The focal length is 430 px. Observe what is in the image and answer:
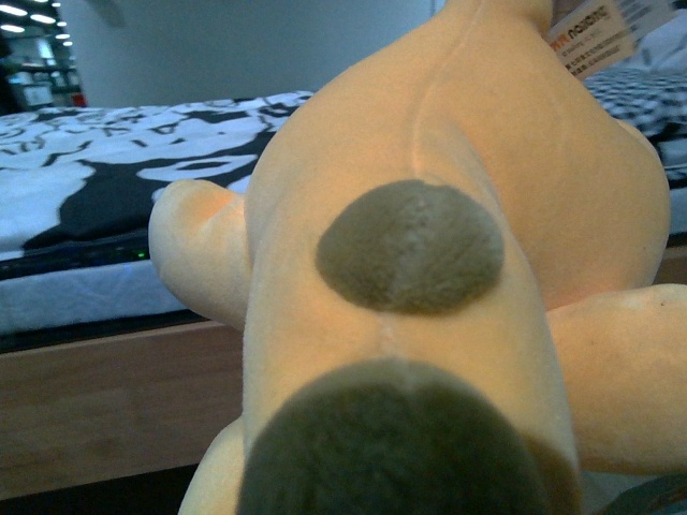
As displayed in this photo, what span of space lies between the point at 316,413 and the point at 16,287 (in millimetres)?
351

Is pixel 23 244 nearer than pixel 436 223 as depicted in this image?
No

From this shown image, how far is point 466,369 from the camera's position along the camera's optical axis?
7.0 cm

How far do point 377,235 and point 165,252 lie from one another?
0.290ft

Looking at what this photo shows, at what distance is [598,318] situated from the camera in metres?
0.092

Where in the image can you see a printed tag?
(590, 32)

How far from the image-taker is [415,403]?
0.065m

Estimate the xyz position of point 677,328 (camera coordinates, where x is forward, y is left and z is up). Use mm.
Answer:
(83, -66, -13)

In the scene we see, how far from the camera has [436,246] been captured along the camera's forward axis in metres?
0.072

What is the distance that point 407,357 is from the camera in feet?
0.227

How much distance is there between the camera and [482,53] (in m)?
0.111

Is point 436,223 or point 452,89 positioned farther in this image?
point 452,89

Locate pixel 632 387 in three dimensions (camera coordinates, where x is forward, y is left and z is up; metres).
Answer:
(0.083, -0.057, -0.025)

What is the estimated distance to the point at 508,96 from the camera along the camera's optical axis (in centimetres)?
10.5

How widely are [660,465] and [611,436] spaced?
0.033ft

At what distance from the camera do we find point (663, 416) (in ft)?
0.265

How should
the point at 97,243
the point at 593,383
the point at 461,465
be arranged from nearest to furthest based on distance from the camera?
the point at 461,465
the point at 593,383
the point at 97,243
